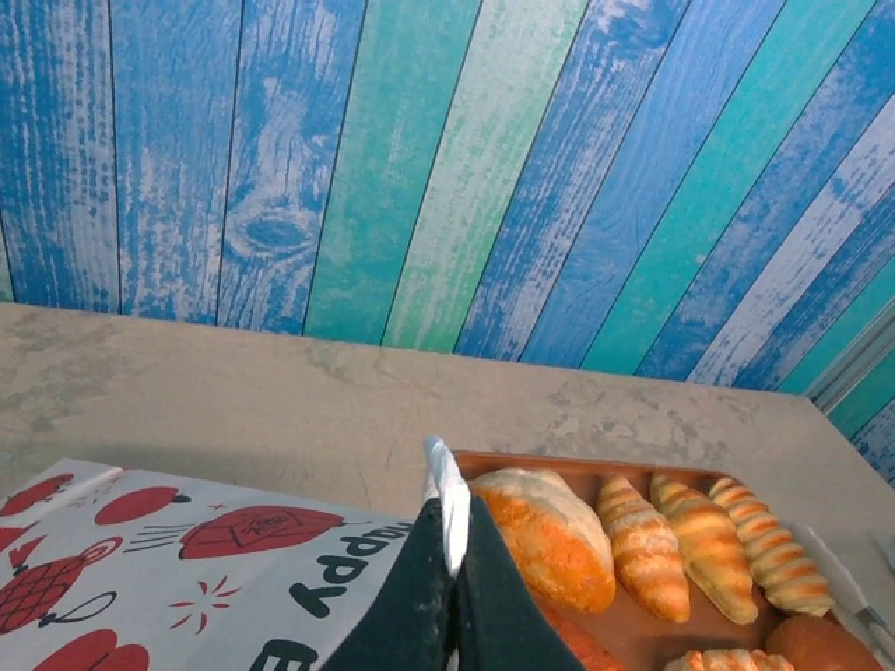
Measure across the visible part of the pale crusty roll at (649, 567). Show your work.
Real span: about 12.9 cm
Endpoints: (622, 477), (665, 618)
Span in pixels = sqrt((665 - 622)^2 + (618 - 477)^2) = 147 px
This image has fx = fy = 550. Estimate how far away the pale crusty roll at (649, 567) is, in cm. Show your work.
Distance from the camera = focal length * real span / span in pixels = 550 * 12.9 / 147 = 48.3 cm
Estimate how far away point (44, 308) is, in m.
0.53
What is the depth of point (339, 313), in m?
0.64
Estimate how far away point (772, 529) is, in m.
0.54
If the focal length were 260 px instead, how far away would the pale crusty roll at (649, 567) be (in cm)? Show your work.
Distance from the camera = focal length * real span / span in pixels = 260 * 12.9 / 147 = 22.8 cm
